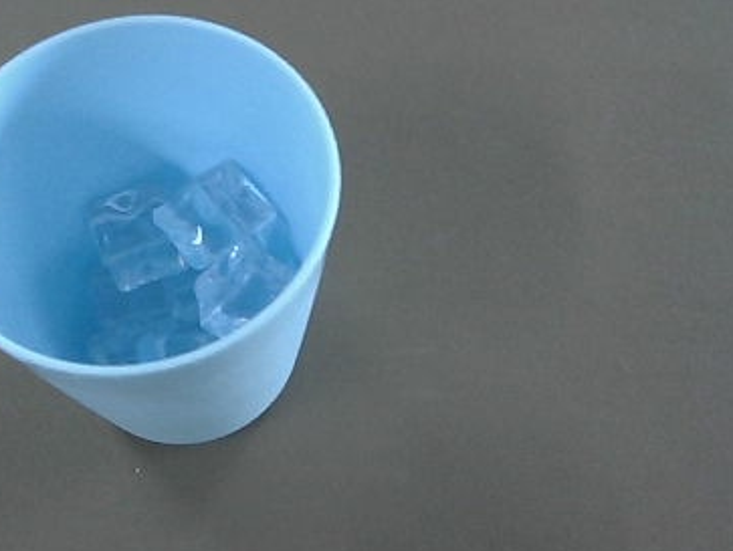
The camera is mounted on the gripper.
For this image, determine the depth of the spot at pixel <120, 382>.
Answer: 16.4 centimetres.
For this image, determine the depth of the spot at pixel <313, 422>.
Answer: 23.6 centimetres.
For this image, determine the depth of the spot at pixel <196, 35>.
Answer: 17.8 centimetres.
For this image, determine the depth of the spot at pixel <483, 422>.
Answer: 23.8 centimetres.
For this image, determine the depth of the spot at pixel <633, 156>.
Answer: 27.4 centimetres.
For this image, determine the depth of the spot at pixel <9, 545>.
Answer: 22.1 centimetres.
